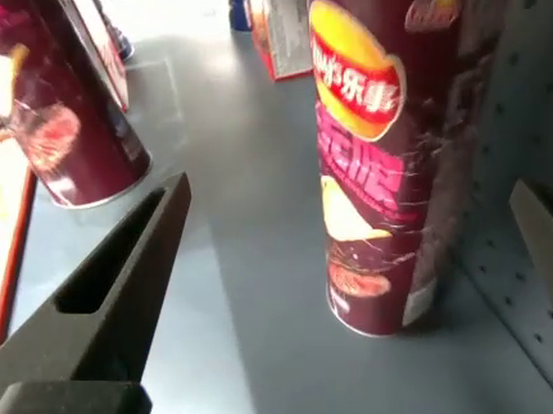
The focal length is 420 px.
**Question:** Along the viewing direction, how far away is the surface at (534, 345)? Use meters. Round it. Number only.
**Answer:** 0.21

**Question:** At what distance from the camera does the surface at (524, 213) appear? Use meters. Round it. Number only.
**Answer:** 0.11

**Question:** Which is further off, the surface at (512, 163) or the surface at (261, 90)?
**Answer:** surface at (261, 90)

